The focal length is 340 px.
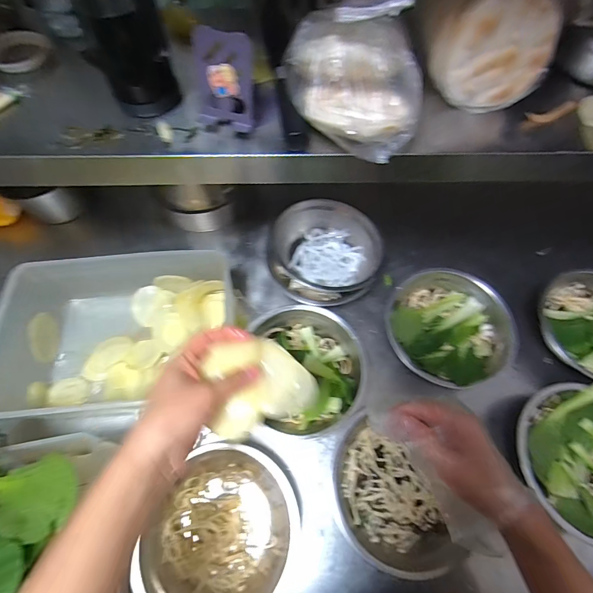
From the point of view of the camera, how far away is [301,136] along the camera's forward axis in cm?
36.1

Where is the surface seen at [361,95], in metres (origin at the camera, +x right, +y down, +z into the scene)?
(0.061, -0.188, 0.311)

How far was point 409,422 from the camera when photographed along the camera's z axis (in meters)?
0.331

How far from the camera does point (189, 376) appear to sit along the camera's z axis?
0.300 meters

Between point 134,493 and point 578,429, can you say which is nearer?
point 134,493

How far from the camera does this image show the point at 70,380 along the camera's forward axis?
1.775 feet

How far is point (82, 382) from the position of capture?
1.807ft

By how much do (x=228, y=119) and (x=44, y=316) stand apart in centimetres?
42.8

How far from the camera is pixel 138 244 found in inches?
27.66

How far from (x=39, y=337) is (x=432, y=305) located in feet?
2.058

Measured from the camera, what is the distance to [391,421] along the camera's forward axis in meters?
0.342

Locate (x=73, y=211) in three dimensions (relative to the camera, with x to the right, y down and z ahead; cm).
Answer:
(-44.5, -17.1, 69.1)

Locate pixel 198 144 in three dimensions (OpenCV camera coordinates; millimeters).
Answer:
(-106, -166, 372)

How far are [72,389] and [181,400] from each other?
37.1 centimetres

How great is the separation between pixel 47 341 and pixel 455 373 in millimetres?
629

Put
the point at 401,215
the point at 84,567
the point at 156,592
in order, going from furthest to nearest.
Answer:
the point at 401,215, the point at 156,592, the point at 84,567

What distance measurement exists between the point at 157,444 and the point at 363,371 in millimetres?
315

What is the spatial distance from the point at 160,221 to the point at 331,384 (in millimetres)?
448

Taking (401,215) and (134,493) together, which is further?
(401,215)

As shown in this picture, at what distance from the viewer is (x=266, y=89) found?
1.297 ft

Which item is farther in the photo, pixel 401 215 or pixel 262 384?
pixel 401 215

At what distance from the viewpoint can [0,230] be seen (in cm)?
66.7

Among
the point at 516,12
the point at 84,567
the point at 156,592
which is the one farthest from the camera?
the point at 156,592
